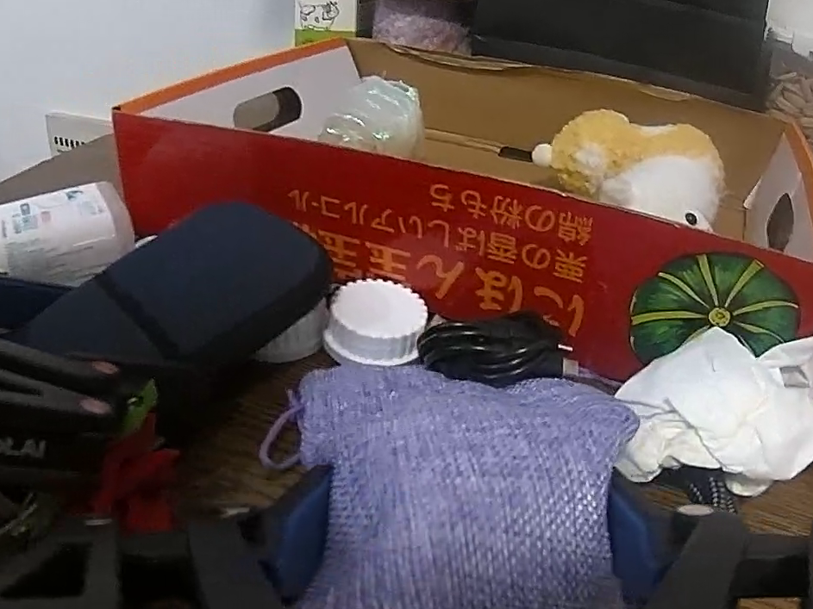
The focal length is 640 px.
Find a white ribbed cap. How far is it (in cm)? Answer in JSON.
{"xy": [377, 325], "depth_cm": 23.0}
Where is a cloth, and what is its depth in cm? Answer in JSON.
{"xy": [731, 411], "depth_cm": 17.5}
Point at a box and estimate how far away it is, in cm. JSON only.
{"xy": [467, 224], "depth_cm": 22.6}
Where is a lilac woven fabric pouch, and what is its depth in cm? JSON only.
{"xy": [467, 496], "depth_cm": 12.5}
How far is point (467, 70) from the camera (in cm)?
42.5
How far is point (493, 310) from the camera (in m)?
0.243
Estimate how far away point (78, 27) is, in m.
0.914
